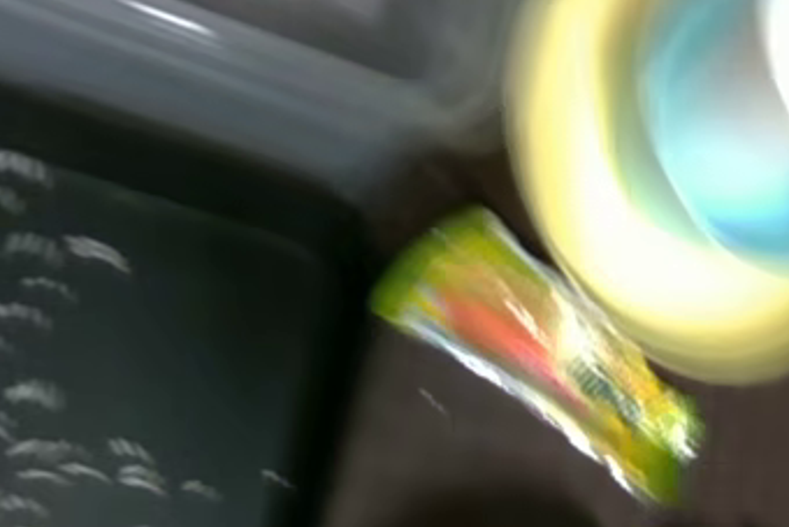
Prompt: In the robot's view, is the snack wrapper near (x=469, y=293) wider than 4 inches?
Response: nope

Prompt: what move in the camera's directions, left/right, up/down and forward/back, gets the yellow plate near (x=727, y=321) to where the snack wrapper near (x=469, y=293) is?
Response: left by 4.3 inches, up by 0.3 inches, back by 1.9 inches

